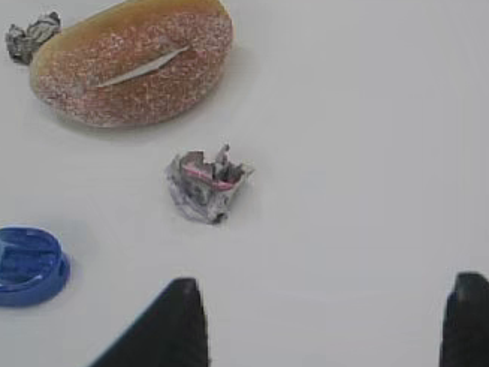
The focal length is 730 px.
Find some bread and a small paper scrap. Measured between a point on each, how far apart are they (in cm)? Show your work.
Bread: at (81, 72), depth ~ 38.7 cm
Small paper scrap: at (204, 186), depth ~ 36.9 cm
Gap in the image plane ~ 8.9 cm
Depth gap = 38.7 - 36.9 = 1.8 cm
Distance = sqrt(gap in the image plane**2 + depth gap**2) = sqrt(8.9**2 + 1.8**2) = 9.1 cm
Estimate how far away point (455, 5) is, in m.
0.496
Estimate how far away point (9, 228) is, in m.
0.366
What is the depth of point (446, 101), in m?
0.443
